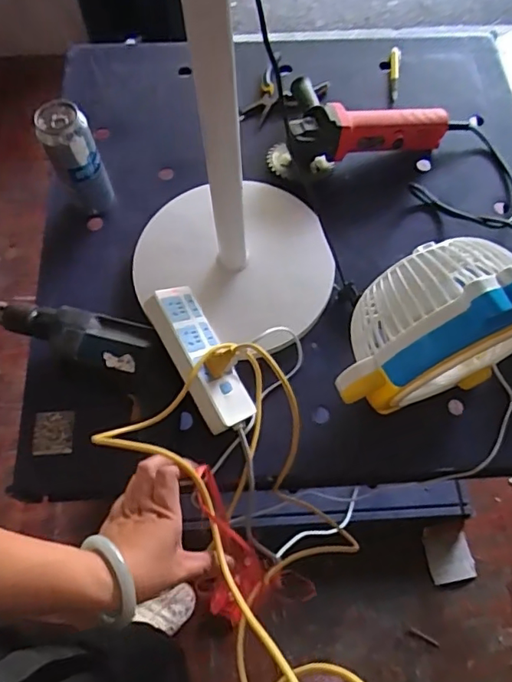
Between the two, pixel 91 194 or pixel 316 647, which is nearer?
pixel 91 194

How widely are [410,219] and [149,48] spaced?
545mm

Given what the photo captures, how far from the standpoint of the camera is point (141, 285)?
735 mm

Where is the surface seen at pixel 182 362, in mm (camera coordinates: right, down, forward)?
(-87, 26, 649)

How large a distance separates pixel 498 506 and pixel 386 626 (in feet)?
1.252

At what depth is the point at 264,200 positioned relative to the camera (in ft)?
2.543

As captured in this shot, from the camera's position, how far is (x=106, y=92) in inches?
36.46

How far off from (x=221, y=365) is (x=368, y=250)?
0.971 feet

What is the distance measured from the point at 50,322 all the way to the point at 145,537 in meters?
0.321

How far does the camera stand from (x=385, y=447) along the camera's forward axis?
0.687m

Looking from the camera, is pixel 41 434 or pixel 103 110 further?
pixel 103 110

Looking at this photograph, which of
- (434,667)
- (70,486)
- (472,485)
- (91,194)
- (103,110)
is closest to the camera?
(70,486)

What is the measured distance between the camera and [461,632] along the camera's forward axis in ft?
3.725

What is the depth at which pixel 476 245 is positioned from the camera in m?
0.561

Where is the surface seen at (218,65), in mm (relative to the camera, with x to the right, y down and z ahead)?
(-33, -242, 480)

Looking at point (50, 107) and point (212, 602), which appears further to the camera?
point (212, 602)

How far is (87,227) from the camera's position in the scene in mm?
811

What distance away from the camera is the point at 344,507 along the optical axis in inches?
45.66

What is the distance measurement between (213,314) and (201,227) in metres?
0.123

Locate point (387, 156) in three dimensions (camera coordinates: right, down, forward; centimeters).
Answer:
(20.0, -28.0, 83.1)

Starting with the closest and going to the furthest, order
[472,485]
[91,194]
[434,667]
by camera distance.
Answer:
1. [91,194]
2. [434,667]
3. [472,485]

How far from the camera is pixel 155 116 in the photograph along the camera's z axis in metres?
0.882

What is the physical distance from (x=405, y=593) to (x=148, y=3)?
4.268ft
